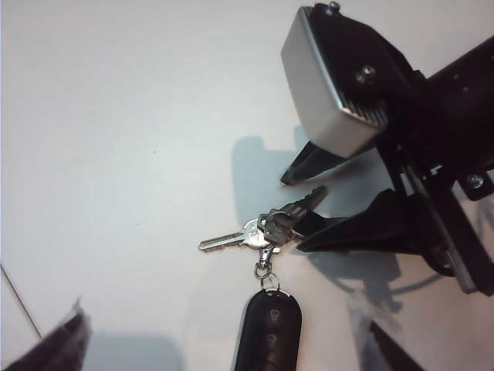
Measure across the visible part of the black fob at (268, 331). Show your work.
Actual size ~ 3.5 cm
Opposite edges: (241, 328), (300, 336)
Size in pixels = sqrt((300 - 241)**2 + (336 - 328)**2) = 60 px
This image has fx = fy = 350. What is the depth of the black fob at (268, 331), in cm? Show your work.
Depth = focal length * actual size / size in pixels = 350 * 3.5 / 60 = 20.4 cm
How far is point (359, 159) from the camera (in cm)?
28.7
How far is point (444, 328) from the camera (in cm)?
23.5
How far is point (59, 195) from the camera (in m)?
0.245
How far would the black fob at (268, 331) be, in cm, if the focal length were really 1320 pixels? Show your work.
Depth = focal length * actual size / size in pixels = 1320 * 3.5 / 60 = 77.0 cm
